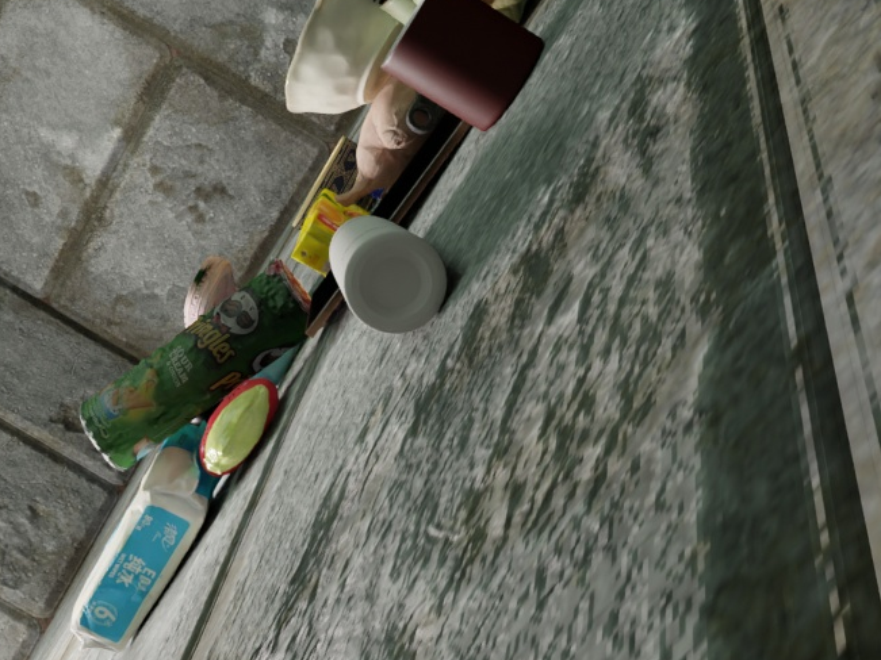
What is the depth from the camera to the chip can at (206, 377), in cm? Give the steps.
Opposite edges: (92, 445), (302, 289)
True size across the line of sight ~ 22.8 cm
Apparent size = sqrt((302 - 92)**2 + (445 - 289)**2) = 262 px
Focal length ~ 1240 px
Depth = focal length * true size / apparent size = 1240 * 22.8 / 262 = 107.9 cm
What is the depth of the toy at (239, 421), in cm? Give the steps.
Opposite edges: (269, 379), (206, 472)
True size across the line of sight ~ 9.3 cm
Apparent size = sqrt((269 - 206)**2 + (472 - 379)**2) = 112 px
Depth = focal length * true size / apparent size = 1240 * 9.3 / 112 = 103.0 cm
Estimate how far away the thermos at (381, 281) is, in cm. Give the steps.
Opposite edges: (330, 272), (447, 273)
True size across the line of sight ~ 6.9 cm
Apparent size = sqrt((447 - 330)**2 + (273 - 272)**2) = 117 px
Depth = focal length * true size / apparent size = 1240 * 6.9 / 117 = 73.1 cm
